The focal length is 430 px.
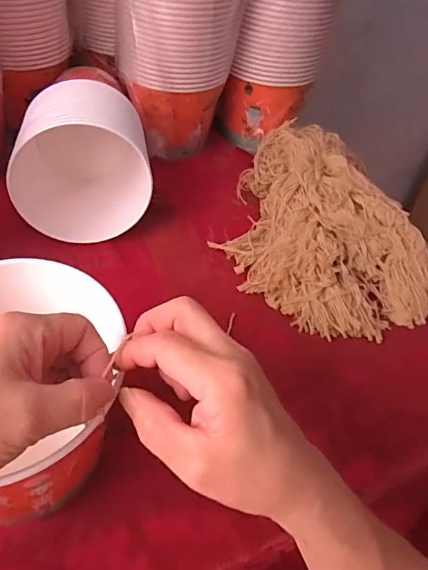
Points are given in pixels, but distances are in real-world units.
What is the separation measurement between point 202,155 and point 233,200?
0.144 metres

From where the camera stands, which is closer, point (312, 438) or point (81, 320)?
point (81, 320)

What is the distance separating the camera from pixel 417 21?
58.21 inches

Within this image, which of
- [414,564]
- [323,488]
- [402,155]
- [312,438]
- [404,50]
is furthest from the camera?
[402,155]

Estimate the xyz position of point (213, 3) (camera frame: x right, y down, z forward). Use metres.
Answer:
(0.000, -0.369, 0.509)

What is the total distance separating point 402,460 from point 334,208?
0.277 metres

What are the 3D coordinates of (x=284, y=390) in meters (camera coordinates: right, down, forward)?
(0.068, 0.101, 0.461)

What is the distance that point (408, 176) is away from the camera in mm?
1736

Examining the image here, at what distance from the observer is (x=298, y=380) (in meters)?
0.465

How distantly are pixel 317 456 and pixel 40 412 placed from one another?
0.166 metres

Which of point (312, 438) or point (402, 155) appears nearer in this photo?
point (312, 438)

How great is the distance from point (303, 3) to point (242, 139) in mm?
236

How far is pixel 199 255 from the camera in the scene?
1.829 ft

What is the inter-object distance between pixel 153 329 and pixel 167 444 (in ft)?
0.221

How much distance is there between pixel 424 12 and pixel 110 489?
1.747 metres

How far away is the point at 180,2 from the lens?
0.499 meters

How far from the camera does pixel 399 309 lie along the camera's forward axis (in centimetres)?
53.2

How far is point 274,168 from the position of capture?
0.612 metres

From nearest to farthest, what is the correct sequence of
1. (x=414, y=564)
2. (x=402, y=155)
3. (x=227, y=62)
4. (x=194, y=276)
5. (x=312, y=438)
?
(x=414, y=564), (x=312, y=438), (x=194, y=276), (x=227, y=62), (x=402, y=155)

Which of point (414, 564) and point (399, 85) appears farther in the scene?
point (399, 85)

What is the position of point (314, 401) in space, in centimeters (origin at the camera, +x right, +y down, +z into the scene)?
(9.6, 10.9, 45.7)

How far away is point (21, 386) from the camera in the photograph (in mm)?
209

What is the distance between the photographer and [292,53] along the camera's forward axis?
1.982 feet
